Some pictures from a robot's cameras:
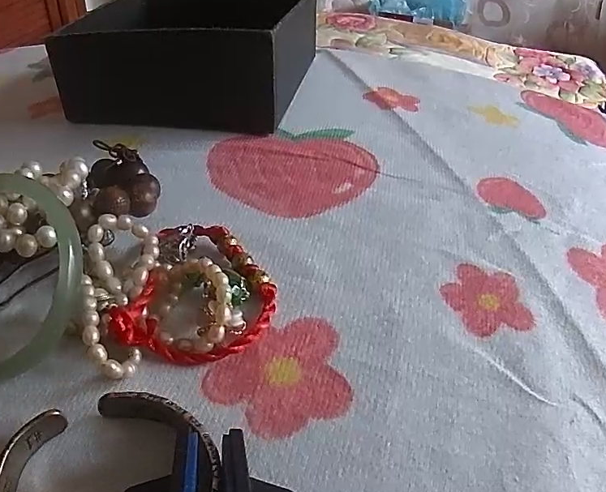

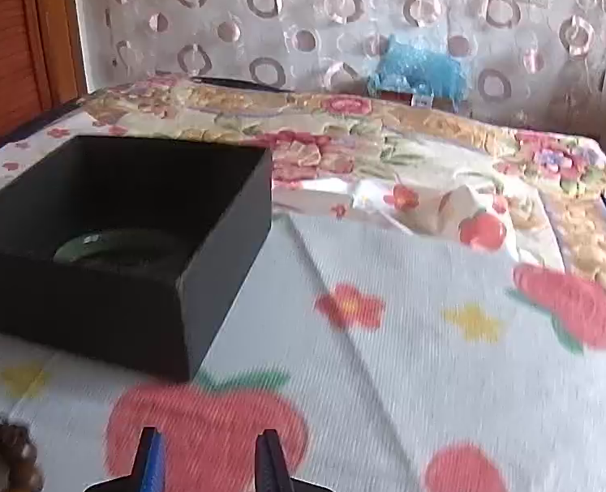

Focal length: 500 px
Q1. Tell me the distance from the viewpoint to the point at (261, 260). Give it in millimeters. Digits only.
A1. 276

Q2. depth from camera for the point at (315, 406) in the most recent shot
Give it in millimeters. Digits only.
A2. 194

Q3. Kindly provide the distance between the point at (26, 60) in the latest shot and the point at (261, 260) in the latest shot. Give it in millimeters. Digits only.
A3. 1198

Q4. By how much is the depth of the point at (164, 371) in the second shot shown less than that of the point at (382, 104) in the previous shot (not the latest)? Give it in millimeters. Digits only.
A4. 92

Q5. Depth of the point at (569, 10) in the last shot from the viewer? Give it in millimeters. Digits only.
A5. 1572

